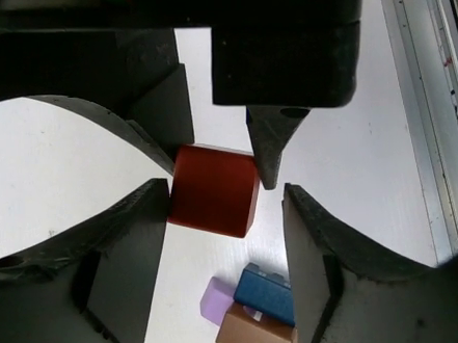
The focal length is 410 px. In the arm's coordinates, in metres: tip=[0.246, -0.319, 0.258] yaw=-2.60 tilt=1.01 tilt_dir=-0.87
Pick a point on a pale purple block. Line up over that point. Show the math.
Pale purple block: at (216, 300)
Spot straight below the gripper: (222, 188)
Gap right in the picture ≈ -0.071 m
Gap up in the picture ≈ -0.103 m
Picture right, in the arm's axes = (cos(yaw), sin(yaw)) = (cos(-2.60), sin(-2.60)) = (-0.857, -0.516)
Picture up, in the arm's axes = (-sin(yaw), cos(yaw)) = (0.516, -0.857)
Move = gap right × picture right + gap up × picture up = -0.071 × (-0.857, -0.516) + (-0.103) × (0.516, -0.857) = (0.008, 0.125) m
New position = tip + move = (0.246, -0.319) + (0.008, 0.125) = (0.254, -0.194) m
Length of the move = √(0.008² + 0.125²) = 0.125 m
Lined up to begin with (within 0.02 m)? 0.125 ≥ 0.02, so no
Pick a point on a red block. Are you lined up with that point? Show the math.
Red block: at (216, 181)
Spot straight below the gripper: (222, 188)
Gap right in the picture ≈ -0.001 m
Gap up in the picture ≈ 0.002 m
Picture right, in the arm's axes = (cos(yaw), sin(yaw)) = (cos(-2.60), sin(-2.60)) = (-0.857, -0.516)
Picture up, in the arm's axes = (-sin(yaw), cos(yaw)) = (0.516, -0.857)
Move = gap right × picture right + gap up × picture up = -0.001 × (-0.857, -0.516) + 0.002 × (0.516, -0.857) = (0.002, -0.001) m
New position = tip + move = (0.246, -0.319) + (0.002, -0.001) = (0.248, -0.320) m
Length of the move = √(0.002² + (-0.001)²) = 0.002 m
Lined up (within 0.02 m)? 0.002 < 0.02, so yes
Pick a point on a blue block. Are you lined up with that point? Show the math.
Blue block: at (265, 292)
Spot straight below the gripper: (222, 188)
Gap right in the picture ≈ -0.025 m (measured in the arm's xy plane; from this camera angle, the point appears right of the landing spot)
Gap up in the picture ≈ -0.092 m
Picture right, in the arm's axes = (cos(yaw), sin(yaw)) = (cos(-2.60), sin(-2.60)) = (-0.857, -0.516)
Picture up, in the arm's axes = (-sin(yaw), cos(yaw)) = (0.516, -0.857)
Move = gap right × picture right + gap up × picture up = -0.025 × (-0.857, -0.516) + (-0.092) × (0.516, -0.857) = (-0.026, 0.092) m
New position = tip + move = (0.246, -0.319) + (-0.026, 0.092) = (0.220, -0.227) m
Length of the move = √((-0.026)² + 0.092²) = 0.096 m
Lined up (within 0.02 m)? 0.096 ≥ 0.02, so no
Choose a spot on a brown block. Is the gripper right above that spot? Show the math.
Brown block: at (263, 341)
Spot straight below the gripper: (222, 188)
Gap right in the picture ≈ -0.022 m (measured in the arm's xy plane; from this camera angle, the point appears right of the landing spot)
Gap up in the picture ≈ -0.124 m
Picture right, in the arm's axes = (cos(yaw), sin(yaw)) = (cos(-2.60), sin(-2.60)) = (-0.857, -0.516)
Picture up, in the arm's axes = (-sin(yaw), cos(yaw)) = (0.516, -0.857)
Move = gap right × picture right + gap up × picture up = -0.022 × (-0.857, -0.516) + (-0.124) × (0.516, -0.857) = (-0.045, 0.118) m
New position = tip + move = (0.246, -0.319) + (-0.045, 0.118) = (0.201, -0.201) m
Length of the move = √((-0.045)² + 0.118²) = 0.126 m
Lined up (within 0.02 m)? 0.126 ≥ 0.02, so no
